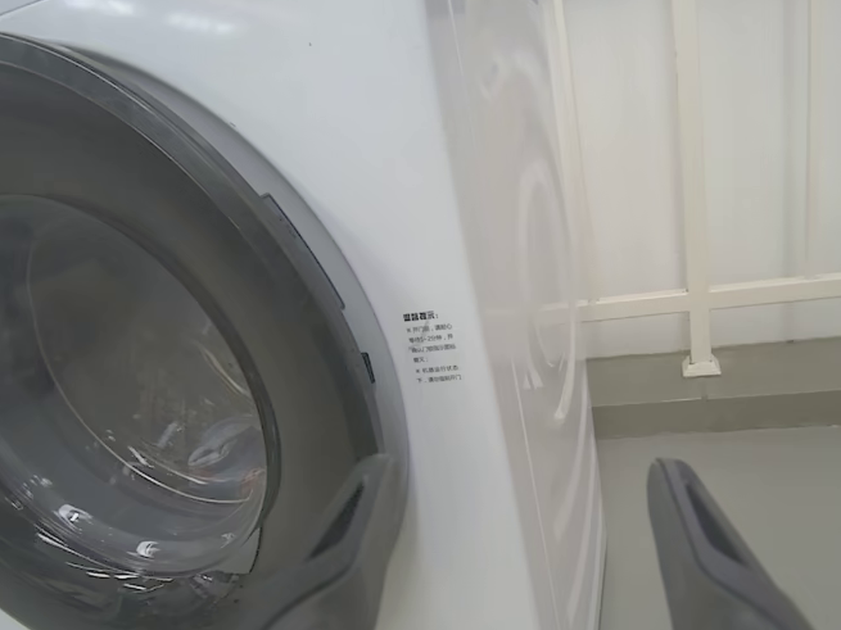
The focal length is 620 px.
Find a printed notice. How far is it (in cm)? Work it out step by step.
Location: (429, 332)
Edges: (425, 311), (437, 382)
Size in pixels = √((437 - 425)² + (382 - 311)²) = 72 px
Physical size ≈ 4.5 cm
Depth = focal length · physical size / size in pixels = 620 · 4.5 / 72 = 38.8 cm
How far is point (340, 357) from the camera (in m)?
0.35
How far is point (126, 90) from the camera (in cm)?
30.6
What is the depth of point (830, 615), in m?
0.71
